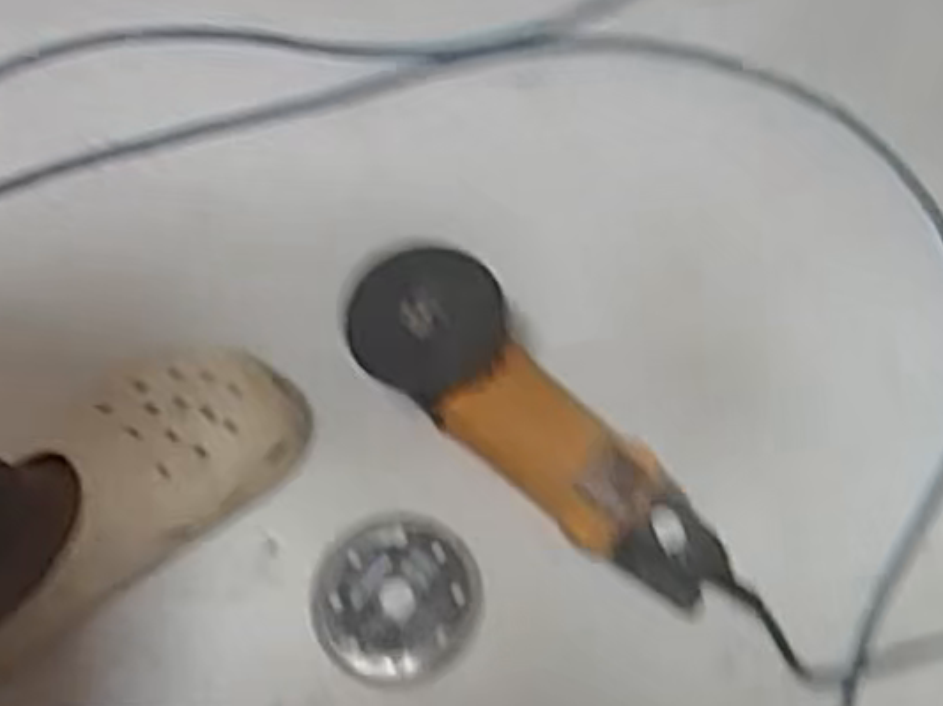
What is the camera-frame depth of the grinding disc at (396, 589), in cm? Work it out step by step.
Edge pixels: (309, 600), (482, 600)
Real size across the line of sight: about 10.3 cm
Size in pixels = 482 - 309 = 173 px
Focal length: about 1200 px
Depth = focal length * real size / size in pixels = 1200 * 10.3 / 173 = 71.4 cm
